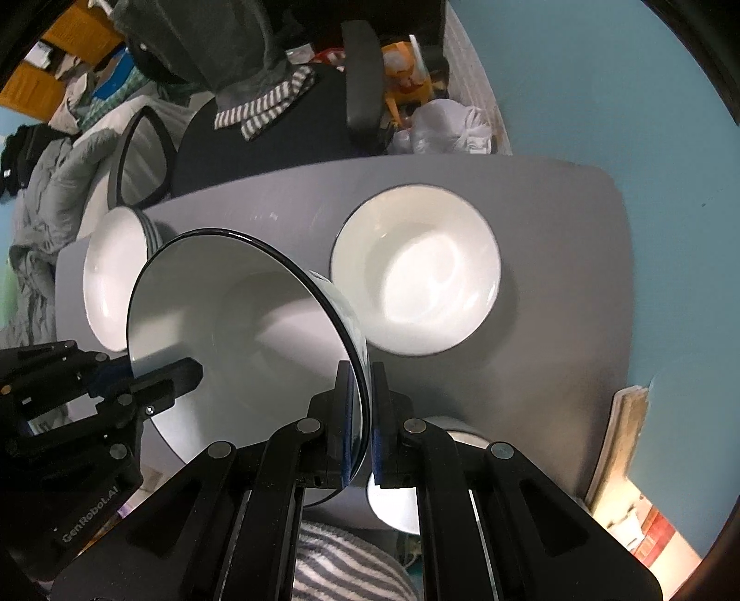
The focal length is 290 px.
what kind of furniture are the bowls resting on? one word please table
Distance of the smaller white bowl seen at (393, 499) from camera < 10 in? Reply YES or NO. YES
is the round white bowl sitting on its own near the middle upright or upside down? upright
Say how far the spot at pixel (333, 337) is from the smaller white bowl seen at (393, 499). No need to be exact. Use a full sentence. The vector from the spot at pixel (333, 337) to the smaller white bowl seen at (393, 499) has a length of 6 in.
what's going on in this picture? a black gripper is holding a big white bowl with a dark rim over a grey surface, with more white bowls around it and a cluttered room behind.
